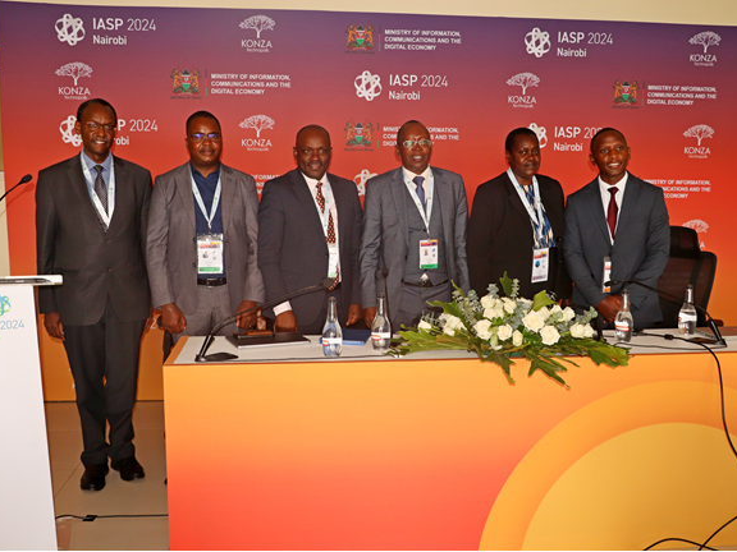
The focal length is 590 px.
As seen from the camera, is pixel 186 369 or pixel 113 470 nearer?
pixel 186 369

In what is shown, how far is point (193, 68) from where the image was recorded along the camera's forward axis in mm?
4380

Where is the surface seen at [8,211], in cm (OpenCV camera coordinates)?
(-262, -47, 438)

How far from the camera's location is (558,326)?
8.00 feet

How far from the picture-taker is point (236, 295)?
11.2 feet

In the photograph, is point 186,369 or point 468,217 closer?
point 186,369

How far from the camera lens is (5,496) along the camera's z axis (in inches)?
88.0

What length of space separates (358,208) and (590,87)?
236cm

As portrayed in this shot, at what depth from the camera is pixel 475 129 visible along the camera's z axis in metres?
4.63

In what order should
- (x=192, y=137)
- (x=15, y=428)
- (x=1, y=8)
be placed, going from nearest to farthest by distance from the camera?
(x=15, y=428)
(x=192, y=137)
(x=1, y=8)

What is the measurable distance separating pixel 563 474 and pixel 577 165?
3068mm

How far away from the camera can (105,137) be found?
3204 millimetres

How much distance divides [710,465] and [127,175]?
3147 mm

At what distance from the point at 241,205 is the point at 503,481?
2.07 meters

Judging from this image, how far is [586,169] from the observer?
4750 millimetres

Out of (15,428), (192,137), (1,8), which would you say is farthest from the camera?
(1,8)

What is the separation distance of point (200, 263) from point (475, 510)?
195 centimetres

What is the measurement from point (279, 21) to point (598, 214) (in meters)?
2.68

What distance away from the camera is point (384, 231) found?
11.5 ft

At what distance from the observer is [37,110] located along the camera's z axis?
170 inches

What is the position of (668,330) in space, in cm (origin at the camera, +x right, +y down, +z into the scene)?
(149, 27, 292)

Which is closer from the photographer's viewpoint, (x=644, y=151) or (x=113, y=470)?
(x=113, y=470)

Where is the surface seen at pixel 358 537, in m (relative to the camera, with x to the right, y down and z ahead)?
(-0.04, 1.00, 2.27)
